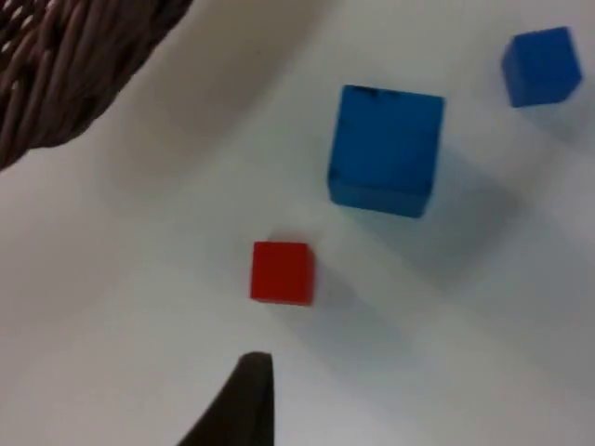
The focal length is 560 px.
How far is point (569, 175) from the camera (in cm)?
30.8
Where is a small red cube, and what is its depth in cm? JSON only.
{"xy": [282, 271], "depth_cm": 28.4}
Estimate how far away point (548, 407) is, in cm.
28.5
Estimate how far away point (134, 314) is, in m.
0.32
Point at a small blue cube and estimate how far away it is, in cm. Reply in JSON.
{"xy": [542, 66], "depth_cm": 29.3}
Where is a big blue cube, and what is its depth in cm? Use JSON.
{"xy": [386, 149], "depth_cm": 27.1}
